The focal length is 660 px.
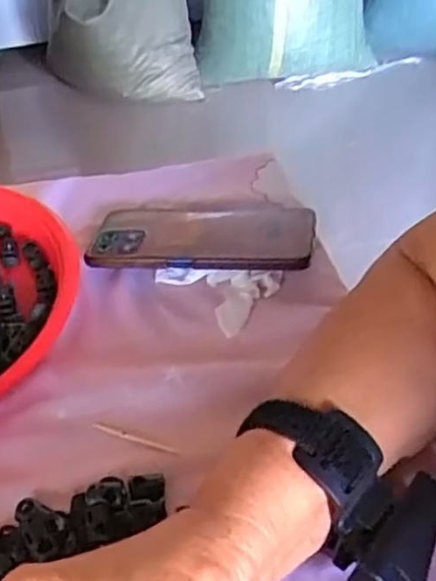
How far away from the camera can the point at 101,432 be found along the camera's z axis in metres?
0.383

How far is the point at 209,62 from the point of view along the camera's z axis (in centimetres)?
169.2

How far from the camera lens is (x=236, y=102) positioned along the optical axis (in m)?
1.739

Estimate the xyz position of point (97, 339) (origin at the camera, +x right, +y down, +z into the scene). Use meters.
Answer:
(-0.081, 0.033, 0.435)

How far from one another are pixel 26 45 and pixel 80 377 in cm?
176.1

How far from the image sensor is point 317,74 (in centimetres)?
169.2

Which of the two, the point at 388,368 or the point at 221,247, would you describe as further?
the point at 221,247

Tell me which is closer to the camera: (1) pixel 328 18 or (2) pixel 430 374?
(2) pixel 430 374

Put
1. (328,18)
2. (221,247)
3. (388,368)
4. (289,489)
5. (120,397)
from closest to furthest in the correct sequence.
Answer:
1. (289,489)
2. (388,368)
3. (120,397)
4. (221,247)
5. (328,18)

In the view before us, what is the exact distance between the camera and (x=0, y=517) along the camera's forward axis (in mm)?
343

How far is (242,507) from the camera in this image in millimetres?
260

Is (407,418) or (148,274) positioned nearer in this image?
(407,418)

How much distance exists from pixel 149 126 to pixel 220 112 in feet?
0.627

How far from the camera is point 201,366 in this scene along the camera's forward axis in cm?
41.3

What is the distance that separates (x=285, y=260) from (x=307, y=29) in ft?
4.295

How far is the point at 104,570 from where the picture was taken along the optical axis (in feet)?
0.765

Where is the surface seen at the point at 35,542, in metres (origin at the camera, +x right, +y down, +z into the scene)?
(-0.090, 0.125, 0.316)

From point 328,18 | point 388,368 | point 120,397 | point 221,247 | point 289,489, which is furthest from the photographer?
point 328,18

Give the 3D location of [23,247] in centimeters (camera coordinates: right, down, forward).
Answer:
(-14.8, -3.3, 49.4)

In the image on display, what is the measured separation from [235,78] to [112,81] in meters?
0.315

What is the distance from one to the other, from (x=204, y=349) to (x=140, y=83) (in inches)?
53.29

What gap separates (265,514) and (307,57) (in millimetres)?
1551

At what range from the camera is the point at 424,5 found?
1628mm
